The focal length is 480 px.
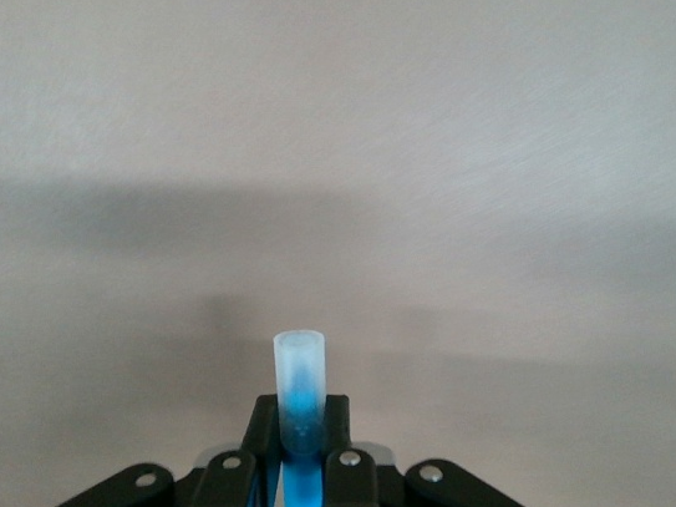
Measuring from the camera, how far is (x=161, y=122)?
21.4 centimetres

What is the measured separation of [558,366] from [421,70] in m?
0.15

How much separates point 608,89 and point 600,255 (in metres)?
0.07

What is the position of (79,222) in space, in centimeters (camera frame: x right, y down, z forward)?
(-12.1, -1.4, 22.2)

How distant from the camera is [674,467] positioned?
234 mm

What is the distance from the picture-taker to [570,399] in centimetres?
23.0

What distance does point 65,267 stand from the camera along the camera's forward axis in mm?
225

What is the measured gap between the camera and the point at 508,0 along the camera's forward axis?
204 millimetres

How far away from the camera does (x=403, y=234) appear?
220 millimetres

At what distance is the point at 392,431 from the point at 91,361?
150mm

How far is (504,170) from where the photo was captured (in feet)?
0.70

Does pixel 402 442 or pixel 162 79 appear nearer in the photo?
pixel 162 79

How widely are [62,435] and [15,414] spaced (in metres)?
0.03

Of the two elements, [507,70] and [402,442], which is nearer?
[507,70]

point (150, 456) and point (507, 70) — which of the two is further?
point (150, 456)

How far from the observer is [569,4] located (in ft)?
0.67

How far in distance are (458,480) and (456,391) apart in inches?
5.00

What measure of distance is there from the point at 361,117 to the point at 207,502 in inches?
6.44

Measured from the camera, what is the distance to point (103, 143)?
0.22 meters

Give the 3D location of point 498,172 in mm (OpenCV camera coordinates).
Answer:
(72, -36, 215)

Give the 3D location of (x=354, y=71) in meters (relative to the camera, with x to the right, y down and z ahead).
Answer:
(0.007, -0.080, 0.210)
